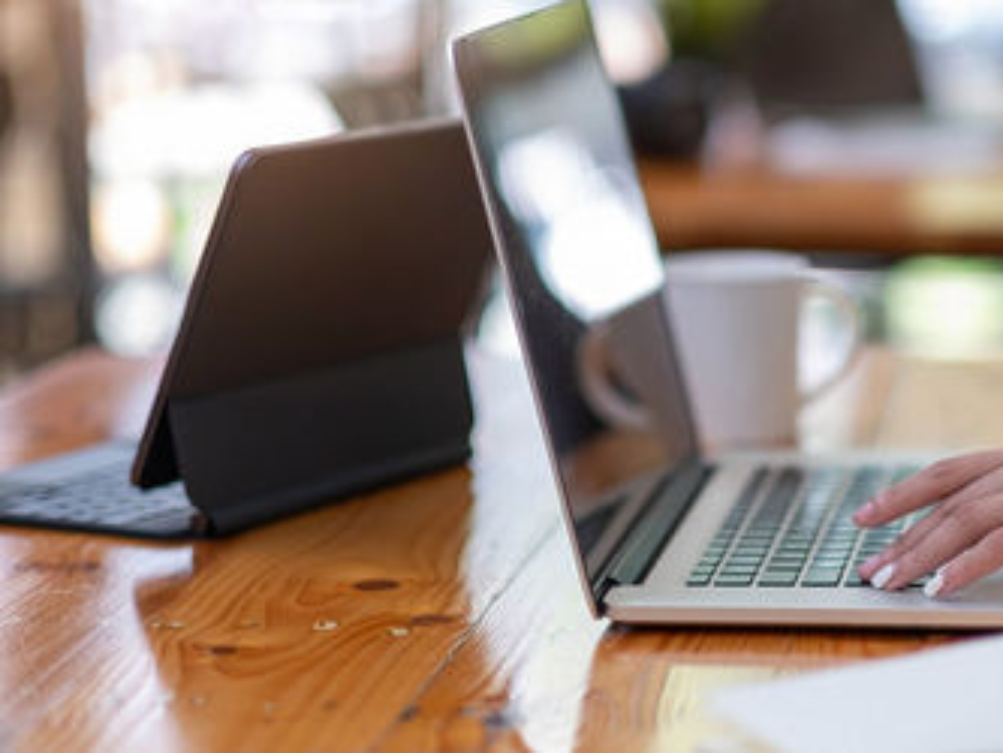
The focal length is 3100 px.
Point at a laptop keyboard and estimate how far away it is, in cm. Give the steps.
Location: (799, 531)
Edge pixels: (688, 579), (914, 471)
Size in the image = sqrt((914 - 688)**2 + (579 - 471)**2) = 250 px
Actual size ~ 10.5 cm
Distance from the camera = focal length * actual size / size in the image = 3100 * 10.5 / 250 = 130.2 cm
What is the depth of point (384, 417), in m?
1.434
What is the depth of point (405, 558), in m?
1.313
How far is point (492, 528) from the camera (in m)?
1.362
